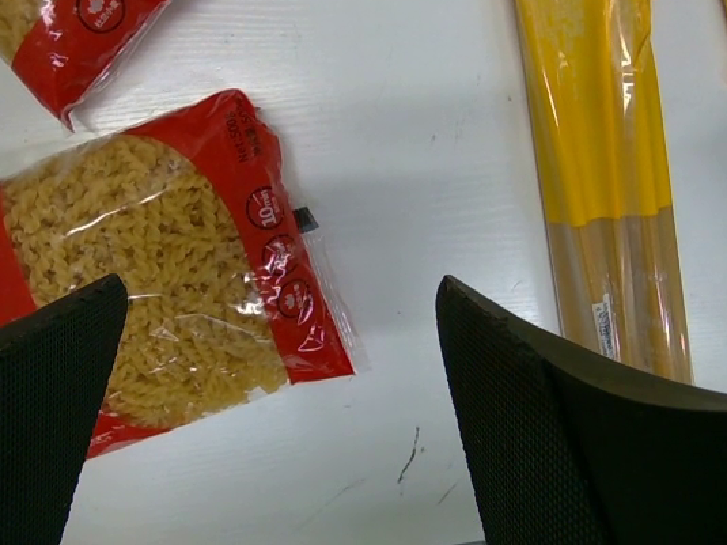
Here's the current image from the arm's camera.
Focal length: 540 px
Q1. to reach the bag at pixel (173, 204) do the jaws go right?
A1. Nope

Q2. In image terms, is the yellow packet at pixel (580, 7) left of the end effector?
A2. Nope

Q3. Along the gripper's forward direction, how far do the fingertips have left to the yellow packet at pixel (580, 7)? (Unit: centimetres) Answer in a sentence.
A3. Projected onto the approach axis, the distance from the fingertips to the yellow packet at pixel (580, 7) comes to 18.7 cm.

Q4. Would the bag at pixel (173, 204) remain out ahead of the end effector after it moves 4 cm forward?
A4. Yep

